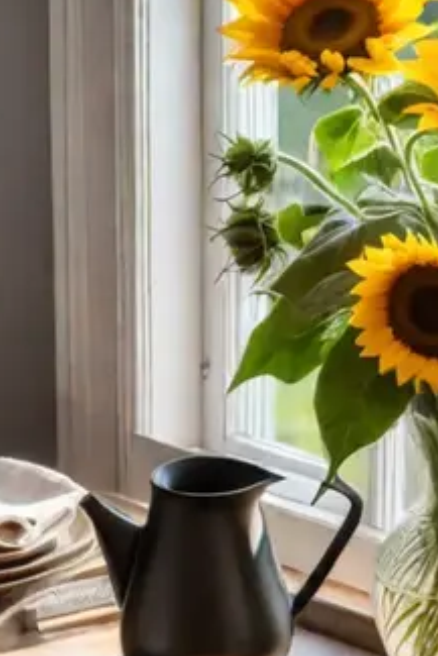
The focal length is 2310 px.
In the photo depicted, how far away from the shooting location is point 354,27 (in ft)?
6.03

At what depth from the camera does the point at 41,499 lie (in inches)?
93.2

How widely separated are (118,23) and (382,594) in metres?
0.94

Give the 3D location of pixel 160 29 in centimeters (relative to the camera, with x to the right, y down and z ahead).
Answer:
(-7, -34, 262)

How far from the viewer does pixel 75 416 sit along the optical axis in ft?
9.05

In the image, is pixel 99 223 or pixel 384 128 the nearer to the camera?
pixel 384 128

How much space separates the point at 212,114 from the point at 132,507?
1.52 feet

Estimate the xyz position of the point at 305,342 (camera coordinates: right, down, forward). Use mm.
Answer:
(70, 11, 1861)

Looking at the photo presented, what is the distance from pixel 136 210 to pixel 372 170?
751 mm

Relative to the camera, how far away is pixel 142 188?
8.63 ft

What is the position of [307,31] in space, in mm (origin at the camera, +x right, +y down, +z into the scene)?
(71, -236, 1843)

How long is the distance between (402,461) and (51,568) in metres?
0.41

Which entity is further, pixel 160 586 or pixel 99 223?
pixel 99 223

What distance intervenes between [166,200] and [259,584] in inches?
32.4

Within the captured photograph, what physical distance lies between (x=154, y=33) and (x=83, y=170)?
0.62 ft

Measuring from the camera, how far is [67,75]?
2686mm

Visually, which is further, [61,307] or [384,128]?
[61,307]

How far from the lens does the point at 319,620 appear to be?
84.9 inches

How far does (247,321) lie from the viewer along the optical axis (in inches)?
105

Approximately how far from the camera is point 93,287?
2706 mm

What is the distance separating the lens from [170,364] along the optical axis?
2688mm
